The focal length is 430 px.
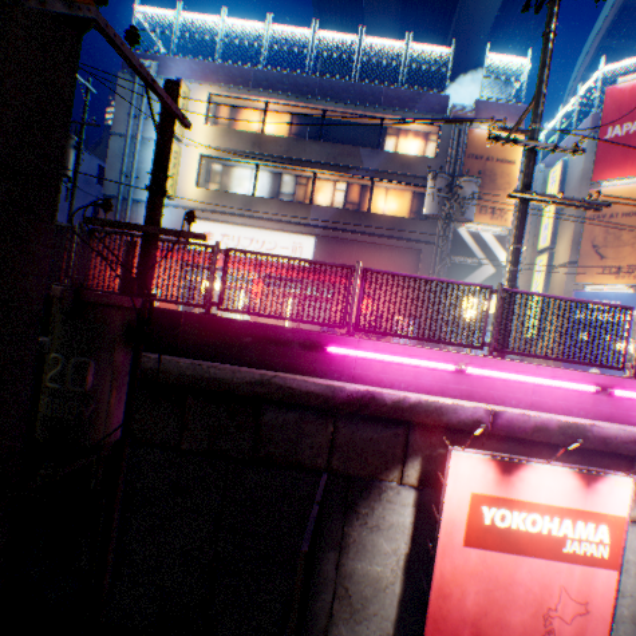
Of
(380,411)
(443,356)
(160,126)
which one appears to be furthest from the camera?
(443,356)

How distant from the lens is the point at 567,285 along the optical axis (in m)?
19.2

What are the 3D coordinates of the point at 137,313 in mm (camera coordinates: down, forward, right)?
(-25, 4765, -1904)

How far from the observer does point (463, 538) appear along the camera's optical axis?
19.4 feet

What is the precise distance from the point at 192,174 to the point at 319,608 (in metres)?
19.6

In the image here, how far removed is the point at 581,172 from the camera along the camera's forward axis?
19406 mm

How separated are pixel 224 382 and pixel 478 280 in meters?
15.9

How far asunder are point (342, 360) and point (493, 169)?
16613mm

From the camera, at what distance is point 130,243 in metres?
5.66

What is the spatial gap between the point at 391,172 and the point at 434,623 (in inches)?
729

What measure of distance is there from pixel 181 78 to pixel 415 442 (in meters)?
21.7

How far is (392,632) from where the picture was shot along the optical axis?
6.64m

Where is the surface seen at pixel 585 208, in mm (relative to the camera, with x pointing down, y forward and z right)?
(-2111, 7976, 5204)

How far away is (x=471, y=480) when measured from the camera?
5.93m

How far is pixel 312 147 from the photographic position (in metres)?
20.9

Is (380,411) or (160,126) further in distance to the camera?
(380,411)

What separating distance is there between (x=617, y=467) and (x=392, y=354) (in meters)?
3.98

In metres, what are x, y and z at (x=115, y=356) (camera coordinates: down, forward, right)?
(0.43, 4.74, -2.12)

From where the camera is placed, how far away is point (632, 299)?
55.3 ft

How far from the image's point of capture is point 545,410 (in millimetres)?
6788

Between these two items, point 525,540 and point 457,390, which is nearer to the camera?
point 525,540

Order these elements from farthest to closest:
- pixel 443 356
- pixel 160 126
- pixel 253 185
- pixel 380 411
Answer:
pixel 253 185
pixel 443 356
pixel 380 411
pixel 160 126
